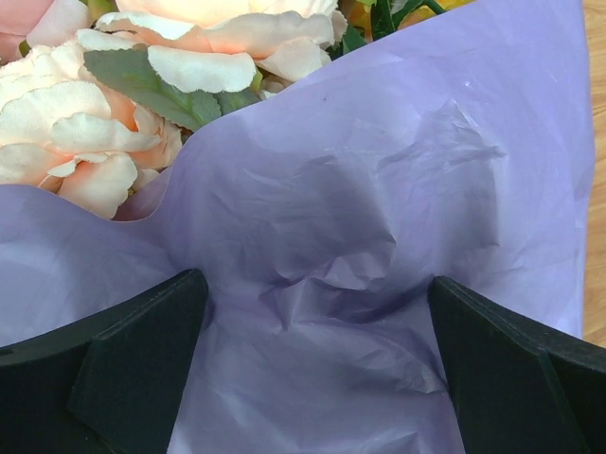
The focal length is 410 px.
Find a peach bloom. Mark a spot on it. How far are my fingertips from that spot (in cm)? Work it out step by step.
Where the fingertips would meet: pixel (311, 282), depth ≈ 14.9 cm
Peach bloom: pixel (56, 134), depth ≈ 11.3 cm
Ahead = object depth − fingertip depth = 11.3 − 14.9 = -3.6 cm
Right of the fingertips ≈ -7.1 cm
Down from the fingertips ≈ -4.5 cm
Distance = √(ahead² + right² + down²) = √((-3.6)² + (-7.1)² + (-4.5)²) = 9.1 cm
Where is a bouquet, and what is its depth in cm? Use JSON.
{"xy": [327, 150], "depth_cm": 11.5}
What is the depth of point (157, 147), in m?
0.128
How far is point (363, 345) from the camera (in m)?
0.122
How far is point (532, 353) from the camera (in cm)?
7.9
